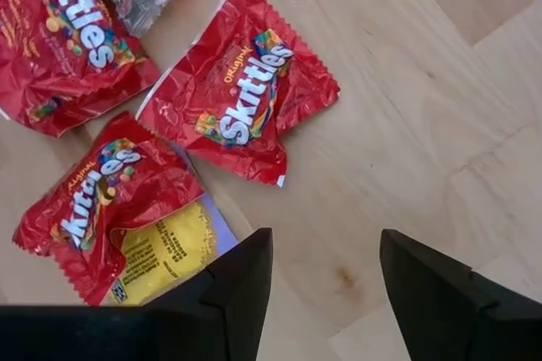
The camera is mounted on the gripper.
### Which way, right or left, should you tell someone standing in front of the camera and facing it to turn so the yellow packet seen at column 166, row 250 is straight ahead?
right

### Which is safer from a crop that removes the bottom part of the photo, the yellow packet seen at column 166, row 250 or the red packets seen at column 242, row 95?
the red packets

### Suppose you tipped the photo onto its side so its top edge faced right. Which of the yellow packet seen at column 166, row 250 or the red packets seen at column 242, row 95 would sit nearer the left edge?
the yellow packet

